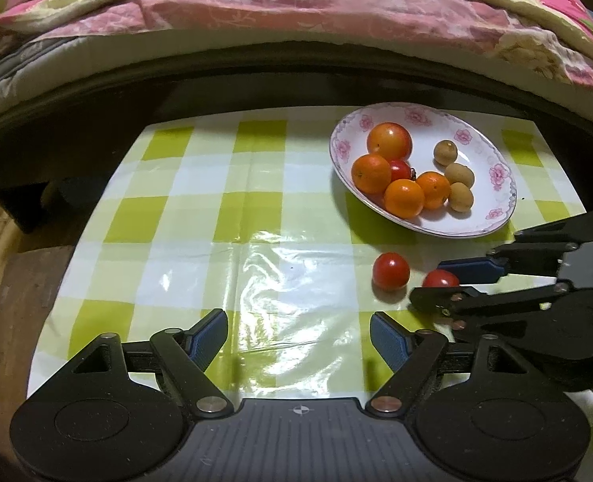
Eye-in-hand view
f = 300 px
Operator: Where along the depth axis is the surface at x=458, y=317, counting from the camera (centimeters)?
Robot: 14.0
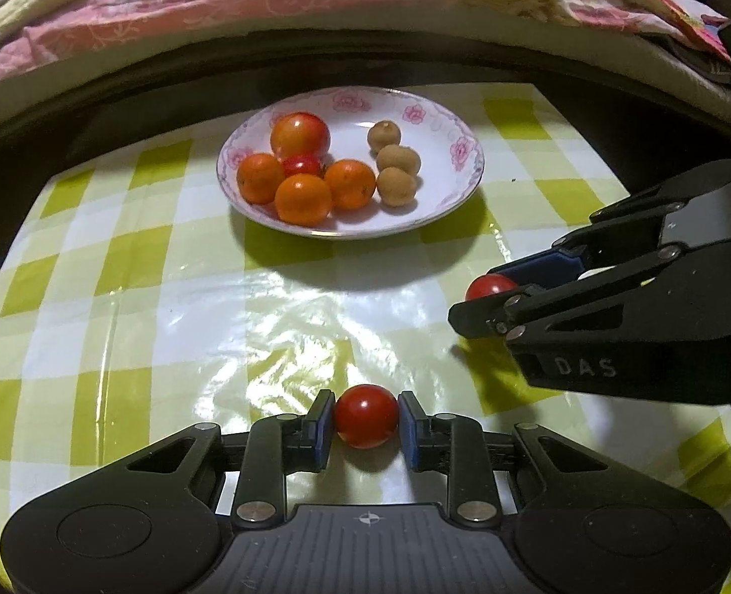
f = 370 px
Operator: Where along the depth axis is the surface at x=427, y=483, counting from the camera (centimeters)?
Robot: 15.5
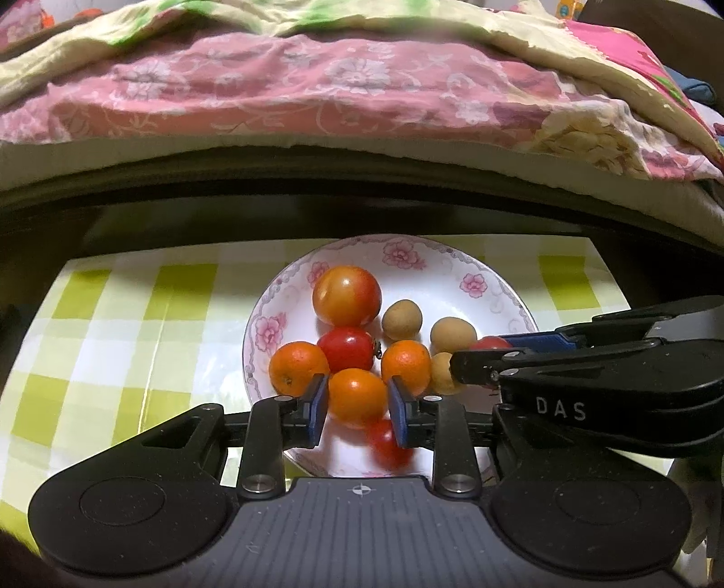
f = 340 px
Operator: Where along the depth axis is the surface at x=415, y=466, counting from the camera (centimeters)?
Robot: 16.8
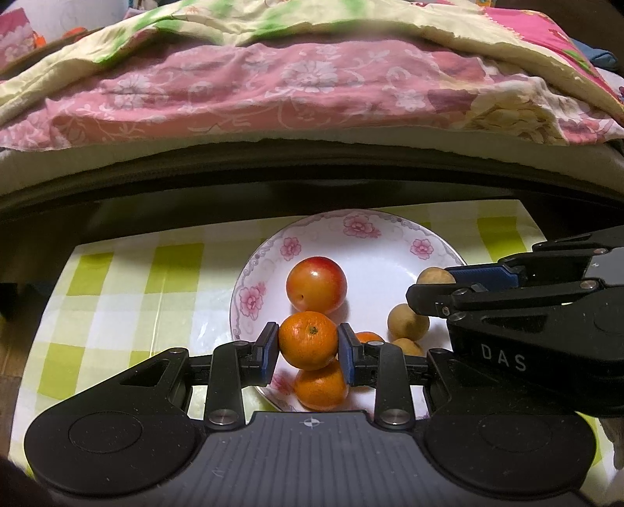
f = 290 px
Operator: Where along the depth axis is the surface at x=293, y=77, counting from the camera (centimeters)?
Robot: 18.9
